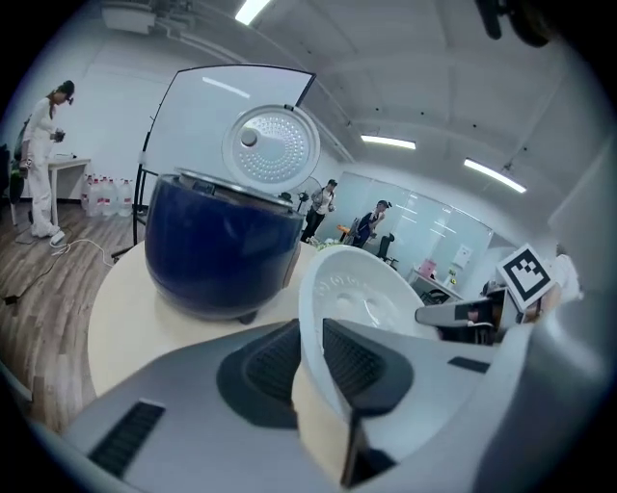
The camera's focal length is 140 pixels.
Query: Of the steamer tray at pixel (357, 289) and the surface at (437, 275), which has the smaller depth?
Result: steamer tray at pixel (357, 289)
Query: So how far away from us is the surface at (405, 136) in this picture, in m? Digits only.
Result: 2.676
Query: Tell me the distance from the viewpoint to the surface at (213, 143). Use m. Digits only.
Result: 1.928
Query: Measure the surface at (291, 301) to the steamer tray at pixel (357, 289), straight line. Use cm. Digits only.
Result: 23.9
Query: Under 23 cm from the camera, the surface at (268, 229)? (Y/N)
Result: Y
